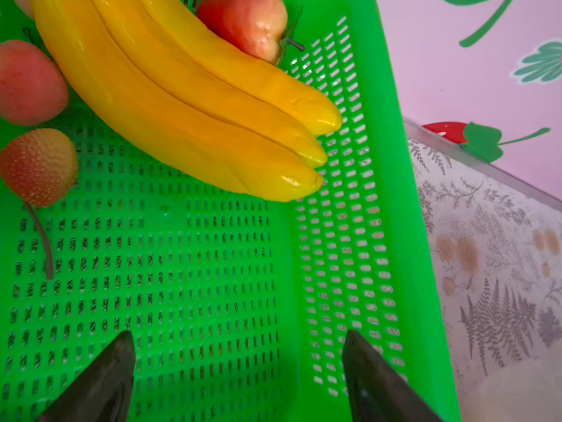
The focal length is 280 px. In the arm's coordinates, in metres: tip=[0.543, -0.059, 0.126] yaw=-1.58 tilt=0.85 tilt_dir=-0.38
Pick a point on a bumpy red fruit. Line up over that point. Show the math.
Bumpy red fruit: pixel (38, 167)
Where the gripper would land: (178, 314)
Gap right in the picture ~ -0.085 m
Gap up in the picture ~ 0.074 m
Picture right, in the arm's axes = (cos(yaw), sin(yaw)) = (cos(-1.58), sin(-1.58)) = (-0.009, -1.000)
Picture up, in the arm's axes = (-sin(yaw), cos(yaw)) = (1.000, -0.009)
Move = gap right * picture right + gap up * picture up = -0.085 * (-0.009, -1.000) + 0.074 * (1.000, -0.009) = (0.075, 0.084) m
New position = tip + move = (0.543, -0.059) + (0.075, 0.084) = (0.618, 0.025) m
Length of the move = sqrt(0.075**2 + 0.084**2) = 0.113 m
Already lined up (within 0.02 m)? 0.113 >= 0.02, so no
